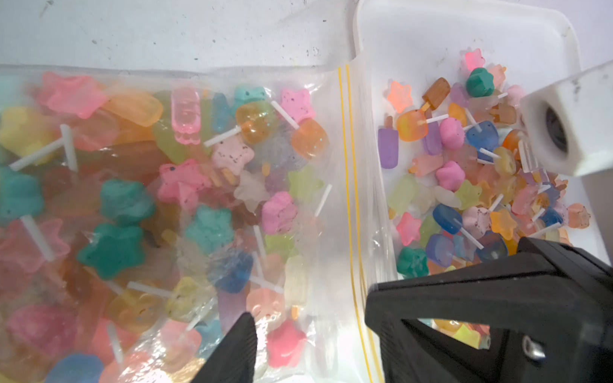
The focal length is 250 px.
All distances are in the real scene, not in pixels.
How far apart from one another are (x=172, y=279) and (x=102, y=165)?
0.057 meters

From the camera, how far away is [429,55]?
0.644 ft

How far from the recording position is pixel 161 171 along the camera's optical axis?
4.92 inches

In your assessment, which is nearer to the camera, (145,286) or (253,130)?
(145,286)

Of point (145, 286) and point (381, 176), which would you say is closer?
point (145, 286)

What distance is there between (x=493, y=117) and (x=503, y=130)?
1.6 centimetres

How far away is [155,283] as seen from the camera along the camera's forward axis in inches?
4.88

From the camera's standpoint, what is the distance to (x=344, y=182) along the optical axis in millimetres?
173

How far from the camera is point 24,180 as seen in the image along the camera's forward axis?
0.110 metres

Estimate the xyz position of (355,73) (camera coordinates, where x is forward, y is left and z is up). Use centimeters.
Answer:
(17.9, -3.6, 8.0)

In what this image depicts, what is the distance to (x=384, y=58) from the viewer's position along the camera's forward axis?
18.3 cm

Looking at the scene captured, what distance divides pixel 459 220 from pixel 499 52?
16.3 centimetres

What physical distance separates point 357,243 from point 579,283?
0.109m

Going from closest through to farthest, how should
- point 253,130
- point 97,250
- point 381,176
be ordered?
point 97,250 → point 253,130 → point 381,176

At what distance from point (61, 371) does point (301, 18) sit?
0.213 m

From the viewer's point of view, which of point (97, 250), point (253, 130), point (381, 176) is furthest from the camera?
point (381, 176)

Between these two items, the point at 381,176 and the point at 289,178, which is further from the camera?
the point at 381,176

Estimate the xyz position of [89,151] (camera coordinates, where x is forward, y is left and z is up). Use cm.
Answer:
(11.8, 9.5, 1.7)

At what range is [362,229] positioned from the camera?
17.5 centimetres

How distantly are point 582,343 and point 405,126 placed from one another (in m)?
0.139

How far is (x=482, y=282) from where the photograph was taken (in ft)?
0.337

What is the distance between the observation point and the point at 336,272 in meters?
0.169

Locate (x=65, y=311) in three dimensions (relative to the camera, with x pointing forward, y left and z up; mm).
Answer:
(115, 101, -47)
